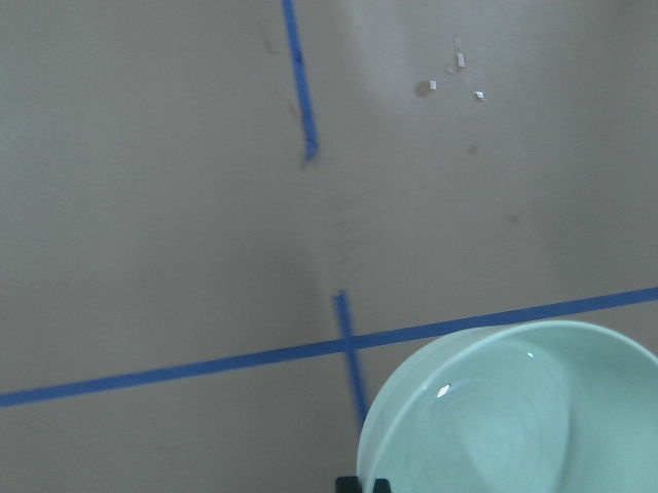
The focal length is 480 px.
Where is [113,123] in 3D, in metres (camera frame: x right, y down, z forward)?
(-0.189, -0.110, 0.419)

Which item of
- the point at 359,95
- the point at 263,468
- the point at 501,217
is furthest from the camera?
the point at 359,95

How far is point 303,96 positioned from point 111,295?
23.3 centimetres

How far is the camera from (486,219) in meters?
0.391

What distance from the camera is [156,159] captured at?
1.349 feet

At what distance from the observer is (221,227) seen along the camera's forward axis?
1.303ft

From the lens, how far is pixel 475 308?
0.377 m

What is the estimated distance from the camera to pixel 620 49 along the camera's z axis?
1.377 ft

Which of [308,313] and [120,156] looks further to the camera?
[120,156]

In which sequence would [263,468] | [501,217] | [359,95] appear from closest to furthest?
1. [263,468]
2. [501,217]
3. [359,95]

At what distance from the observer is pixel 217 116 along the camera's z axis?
0.417 metres

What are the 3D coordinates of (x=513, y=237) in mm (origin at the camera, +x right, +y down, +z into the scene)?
(149, -9, 388)

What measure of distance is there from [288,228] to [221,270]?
2.53 inches

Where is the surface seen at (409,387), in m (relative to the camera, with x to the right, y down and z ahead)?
(0.030, 0.051, 0.177)

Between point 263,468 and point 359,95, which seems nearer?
point 263,468

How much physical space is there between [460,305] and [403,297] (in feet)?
0.147

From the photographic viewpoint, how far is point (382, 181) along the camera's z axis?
1.315 feet

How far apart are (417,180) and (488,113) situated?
87 millimetres

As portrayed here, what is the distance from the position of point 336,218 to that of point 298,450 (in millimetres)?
183

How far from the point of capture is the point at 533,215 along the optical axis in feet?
1.283

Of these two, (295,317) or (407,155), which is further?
(407,155)

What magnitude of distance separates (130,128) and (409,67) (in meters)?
0.251

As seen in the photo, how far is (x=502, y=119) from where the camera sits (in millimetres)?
409
